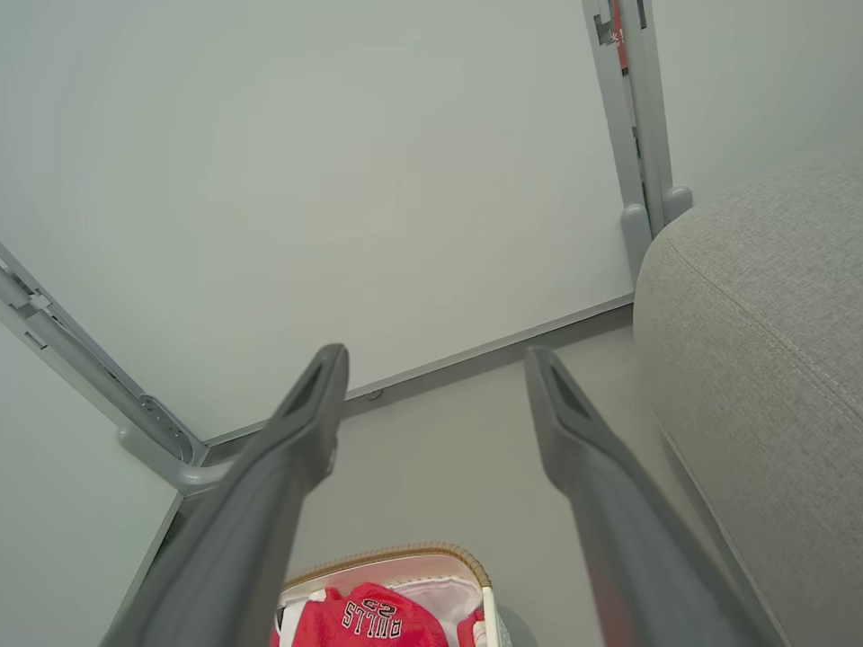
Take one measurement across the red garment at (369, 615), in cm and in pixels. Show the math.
True span: about 13.9 cm
Edges: (301, 615), (431, 615)
Apparent span = 431 - 301 = 130 px
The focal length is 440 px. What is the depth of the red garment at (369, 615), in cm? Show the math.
Distance from the camera = focal length * true span / apparent span = 440 * 13.9 / 130 = 47.0 cm
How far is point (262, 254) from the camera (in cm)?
76.1
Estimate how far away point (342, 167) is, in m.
0.676
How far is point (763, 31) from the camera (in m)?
0.559
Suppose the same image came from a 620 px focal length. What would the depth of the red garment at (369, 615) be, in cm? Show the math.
Distance from the camera = focal length * true span / apparent span = 620 * 13.9 / 130 = 66.3 cm
